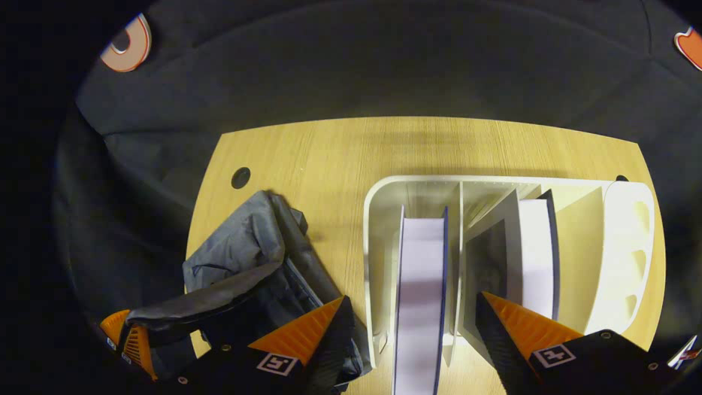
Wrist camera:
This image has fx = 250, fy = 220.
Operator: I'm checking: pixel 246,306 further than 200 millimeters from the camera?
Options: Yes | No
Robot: Yes
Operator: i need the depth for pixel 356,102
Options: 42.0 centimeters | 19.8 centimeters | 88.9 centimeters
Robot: 42.0 centimeters
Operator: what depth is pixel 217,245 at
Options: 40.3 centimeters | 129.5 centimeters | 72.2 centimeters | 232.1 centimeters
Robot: 40.3 centimeters
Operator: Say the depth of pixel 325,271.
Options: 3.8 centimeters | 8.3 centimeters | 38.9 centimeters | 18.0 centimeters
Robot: 38.9 centimeters
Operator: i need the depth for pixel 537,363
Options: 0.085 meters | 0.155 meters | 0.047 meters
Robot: 0.047 meters
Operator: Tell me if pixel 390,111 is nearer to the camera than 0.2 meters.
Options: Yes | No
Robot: No
